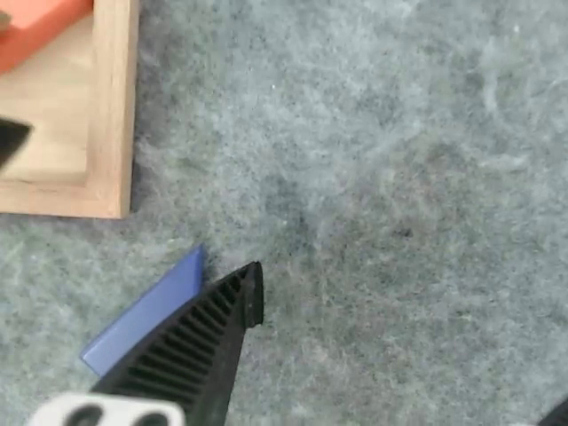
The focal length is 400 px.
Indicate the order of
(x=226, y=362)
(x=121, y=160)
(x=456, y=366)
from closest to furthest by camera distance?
(x=226, y=362) → (x=121, y=160) → (x=456, y=366)

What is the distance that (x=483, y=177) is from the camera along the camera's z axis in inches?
5.45

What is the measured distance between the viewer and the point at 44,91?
0.125 metres

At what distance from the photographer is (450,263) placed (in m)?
0.139

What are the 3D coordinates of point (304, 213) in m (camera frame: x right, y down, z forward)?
(0.009, 0.002, 0.135)

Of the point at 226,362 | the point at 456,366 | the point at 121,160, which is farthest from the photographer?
the point at 456,366

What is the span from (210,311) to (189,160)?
0.053 metres

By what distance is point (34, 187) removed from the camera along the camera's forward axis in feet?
0.399

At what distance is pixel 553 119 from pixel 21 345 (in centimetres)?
19.3

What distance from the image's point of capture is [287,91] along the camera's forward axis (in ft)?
0.438

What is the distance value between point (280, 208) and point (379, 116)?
0.045 m

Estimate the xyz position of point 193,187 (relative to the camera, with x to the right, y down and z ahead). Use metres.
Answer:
(-0.028, -0.007, 0.133)

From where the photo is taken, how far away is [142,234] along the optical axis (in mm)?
132

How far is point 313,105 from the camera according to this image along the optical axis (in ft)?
0.440

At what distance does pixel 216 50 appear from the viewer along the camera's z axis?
0.131 m

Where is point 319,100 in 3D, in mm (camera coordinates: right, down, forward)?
(13, -36, 134)

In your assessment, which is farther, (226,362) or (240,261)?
(240,261)

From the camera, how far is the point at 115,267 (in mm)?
132

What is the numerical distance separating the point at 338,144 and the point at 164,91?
2.33 inches

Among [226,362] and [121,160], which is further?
[121,160]

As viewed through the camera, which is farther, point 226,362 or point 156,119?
point 156,119

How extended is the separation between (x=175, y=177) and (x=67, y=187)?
0.104 ft

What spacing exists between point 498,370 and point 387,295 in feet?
0.159
